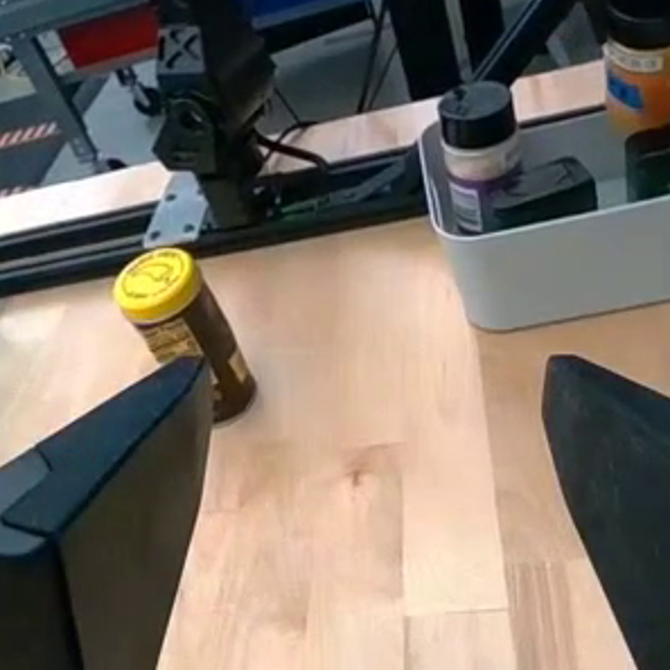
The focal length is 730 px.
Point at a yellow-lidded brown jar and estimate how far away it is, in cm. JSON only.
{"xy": [168, 305], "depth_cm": 39.9}
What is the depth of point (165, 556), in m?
0.085
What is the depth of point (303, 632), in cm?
34.1
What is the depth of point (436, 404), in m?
0.418
